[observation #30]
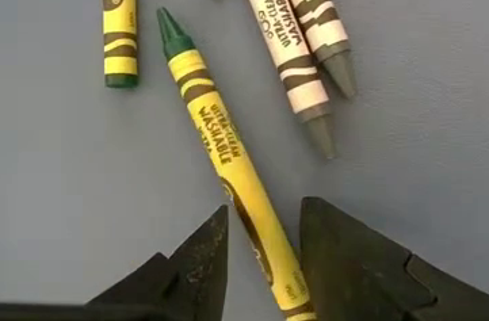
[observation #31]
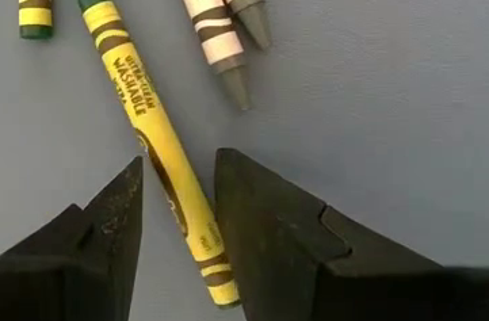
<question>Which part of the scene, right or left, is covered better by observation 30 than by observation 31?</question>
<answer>Left</answer>
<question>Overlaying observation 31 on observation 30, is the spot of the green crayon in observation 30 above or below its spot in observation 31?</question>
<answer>Below</answer>
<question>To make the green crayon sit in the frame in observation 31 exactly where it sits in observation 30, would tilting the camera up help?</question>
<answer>Yes</answer>
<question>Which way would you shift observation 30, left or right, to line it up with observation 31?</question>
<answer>Left</answer>
